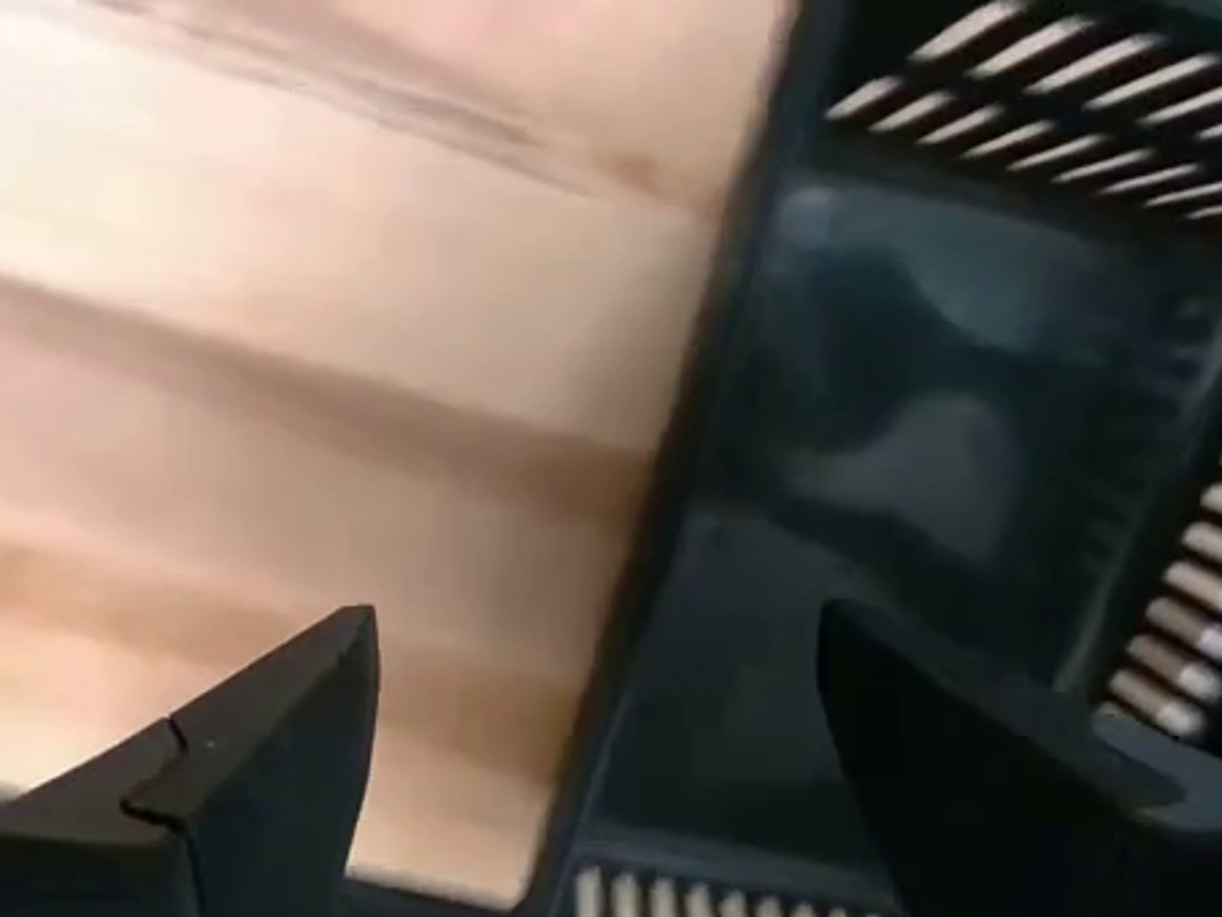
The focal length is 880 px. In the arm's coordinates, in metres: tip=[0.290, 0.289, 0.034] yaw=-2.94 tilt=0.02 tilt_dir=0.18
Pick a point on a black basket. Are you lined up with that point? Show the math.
Black basket: at (996, 461)
Spot straight below the gripper: (590, 514)
Offset right in the picture ≈ 0.068 m
Offset up in the picture ≈ 0.009 m
Picture right, in the arm's axes = (cos(yaw), sin(yaw)) = (cos(-2.94), sin(-2.94)) = (-0.980, -0.200)
Picture up, in the arm's axes = (-sin(yaw), cos(yaw)) = (0.200, -0.980)
Move = offset right · picture right + offset up · picture up = 0.068 · (-0.980, -0.200) + 0.009 · (0.200, -0.980) = (-0.065, -0.022) m
Target = tip + move = (0.290, 0.289) + (-0.065, -0.022) = (0.225, 0.267) m
Length of the move = √((-0.065)² + (-0.022)²) = 0.069 m
Lined up (within 0.02 m)? 0.069 ≥ 0.02, so no
